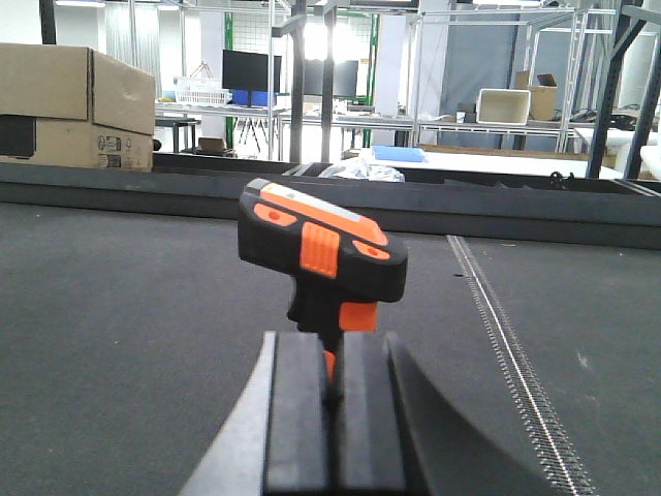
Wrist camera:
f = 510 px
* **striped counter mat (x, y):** not in this picture
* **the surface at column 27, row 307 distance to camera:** 54.7 cm
